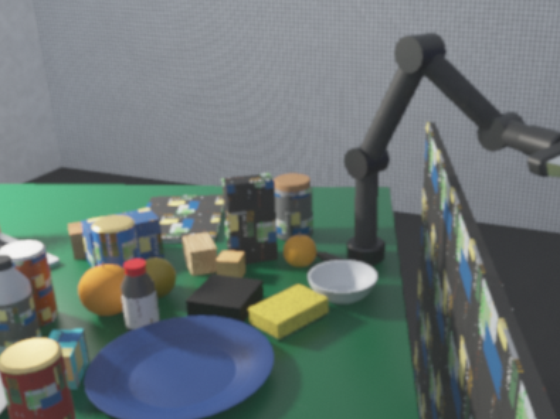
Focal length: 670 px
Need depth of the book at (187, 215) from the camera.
From the lens, the book at (187, 215) is about 144.8 cm away.
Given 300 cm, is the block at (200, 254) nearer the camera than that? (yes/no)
Yes
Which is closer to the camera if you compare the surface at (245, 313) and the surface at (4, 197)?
In the comparison between the surface at (245, 313) and the surface at (4, 197), the closer to the camera is the surface at (245, 313).
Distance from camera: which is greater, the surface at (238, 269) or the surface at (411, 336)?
Given the surface at (238, 269) and the surface at (411, 336), the farther one from the lens is the surface at (411, 336).
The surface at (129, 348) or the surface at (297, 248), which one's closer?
From the camera's viewpoint, the closer of the surface at (297, 248) and the surface at (129, 348) is the surface at (129, 348).
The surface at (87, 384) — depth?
The z-distance from the camera to the surface at (87, 384) is 89.9 cm.
